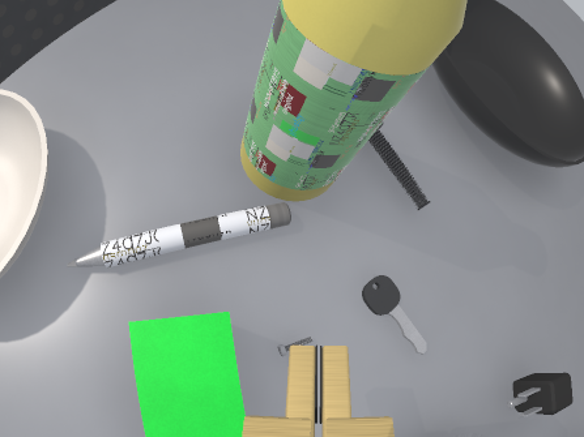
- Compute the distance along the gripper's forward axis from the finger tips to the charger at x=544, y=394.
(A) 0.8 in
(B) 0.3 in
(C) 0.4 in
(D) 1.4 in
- A
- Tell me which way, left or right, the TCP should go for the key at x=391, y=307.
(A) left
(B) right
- B
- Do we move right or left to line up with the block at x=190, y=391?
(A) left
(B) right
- A
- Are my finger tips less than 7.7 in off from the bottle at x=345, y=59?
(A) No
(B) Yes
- B
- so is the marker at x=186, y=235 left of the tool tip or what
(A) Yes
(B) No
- A
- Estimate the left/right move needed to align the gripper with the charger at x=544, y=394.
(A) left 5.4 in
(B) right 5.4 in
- B
